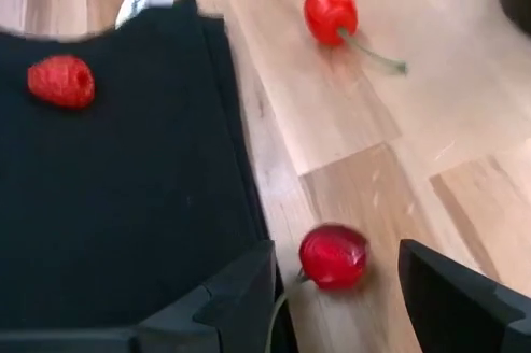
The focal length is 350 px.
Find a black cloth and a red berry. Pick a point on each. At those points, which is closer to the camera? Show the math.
Black cloth: pixel (109, 208), depth ≈ 13.3 cm
Red berry: pixel (60, 76), depth ≈ 16.2 cm
Comparison: 13.3 < 16.2
Closer: black cloth
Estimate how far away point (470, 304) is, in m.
0.067
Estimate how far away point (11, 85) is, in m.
0.165
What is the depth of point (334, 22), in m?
0.154
